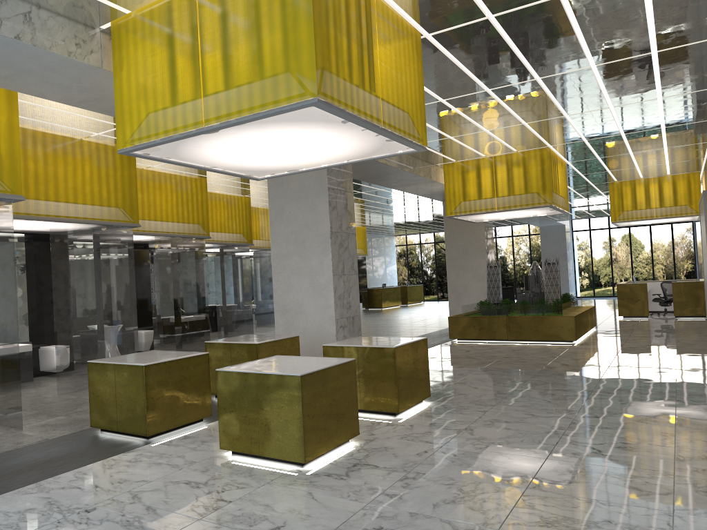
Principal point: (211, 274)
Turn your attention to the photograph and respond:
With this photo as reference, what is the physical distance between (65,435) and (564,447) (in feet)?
23.2

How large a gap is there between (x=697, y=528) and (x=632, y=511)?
49 centimetres

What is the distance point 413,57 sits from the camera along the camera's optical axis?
28.1ft

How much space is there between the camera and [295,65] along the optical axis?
6295 millimetres

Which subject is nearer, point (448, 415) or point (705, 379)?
point (448, 415)

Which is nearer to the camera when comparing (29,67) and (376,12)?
(376,12)

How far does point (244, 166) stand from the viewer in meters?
9.48

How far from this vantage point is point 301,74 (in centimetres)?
625

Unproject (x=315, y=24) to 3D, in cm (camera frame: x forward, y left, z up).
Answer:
(620, -112, 263)

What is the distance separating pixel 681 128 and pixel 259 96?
608 inches

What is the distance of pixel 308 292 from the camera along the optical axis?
1377cm

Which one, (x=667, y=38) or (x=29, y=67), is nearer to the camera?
(x=29, y=67)

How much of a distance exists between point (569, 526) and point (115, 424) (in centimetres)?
602

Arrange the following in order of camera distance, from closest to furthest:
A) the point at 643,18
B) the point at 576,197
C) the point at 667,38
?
the point at 643,18
the point at 667,38
the point at 576,197

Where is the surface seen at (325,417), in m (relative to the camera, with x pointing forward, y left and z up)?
(7.43, -1.45, -1.81)

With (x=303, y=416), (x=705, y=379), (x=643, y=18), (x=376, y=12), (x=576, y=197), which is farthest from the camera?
(x=576, y=197)

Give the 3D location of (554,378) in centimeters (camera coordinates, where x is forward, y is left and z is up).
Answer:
(1218, -711, -216)

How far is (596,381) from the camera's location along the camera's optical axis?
457 inches

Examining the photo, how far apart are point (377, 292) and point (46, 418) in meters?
35.0

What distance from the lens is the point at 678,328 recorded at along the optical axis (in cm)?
2028

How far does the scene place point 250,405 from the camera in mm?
7456

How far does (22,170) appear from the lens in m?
12.5

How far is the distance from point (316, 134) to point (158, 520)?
4.99 metres
